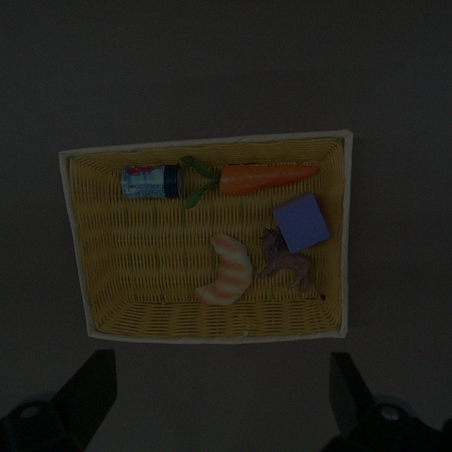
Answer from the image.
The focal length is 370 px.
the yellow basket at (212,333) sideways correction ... Left by 4 centimetres
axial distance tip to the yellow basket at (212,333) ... 37 centimetres
